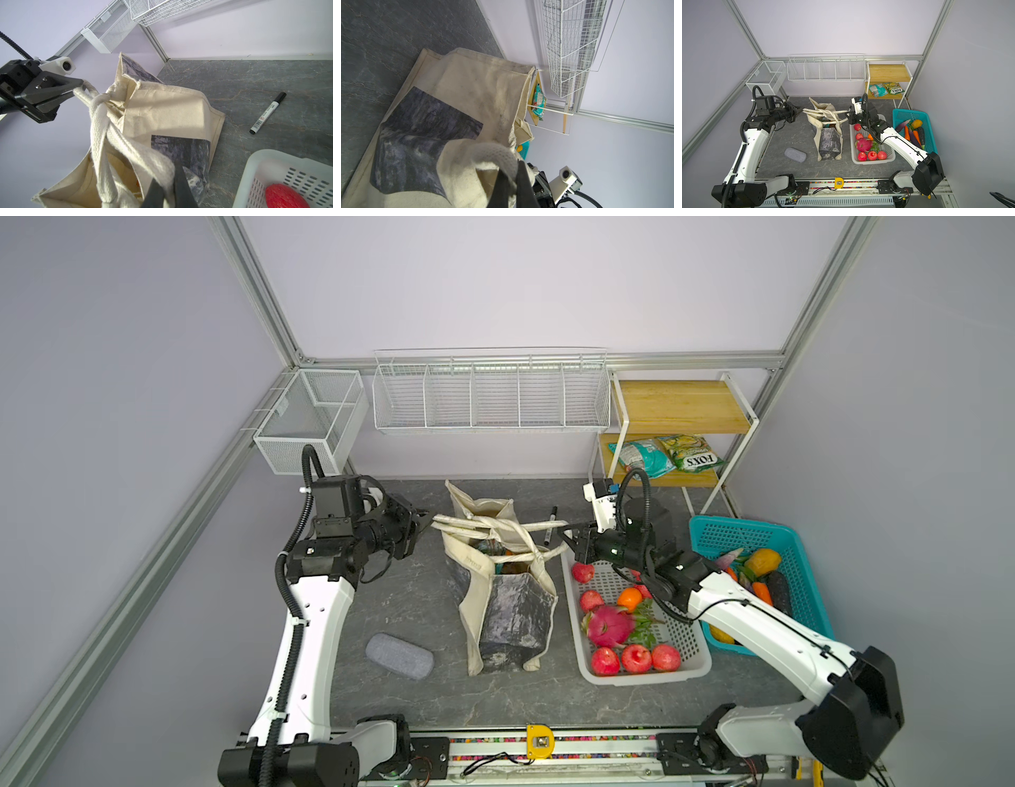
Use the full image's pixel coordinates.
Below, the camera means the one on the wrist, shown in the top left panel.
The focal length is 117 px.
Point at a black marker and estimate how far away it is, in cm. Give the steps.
Pixel: (267, 113)
Endpoints: (251, 133), (284, 92)
Apparent size = √((284 - 251)² + (133 - 92)²) = 53 px
Physical size ≈ 13.8 cm
Depth = focal length × physical size / apparent size = 117 × 13.8 / 53 = 30.5 cm
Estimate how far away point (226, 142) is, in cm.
33.2
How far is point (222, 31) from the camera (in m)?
0.457
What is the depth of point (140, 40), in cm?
69.7
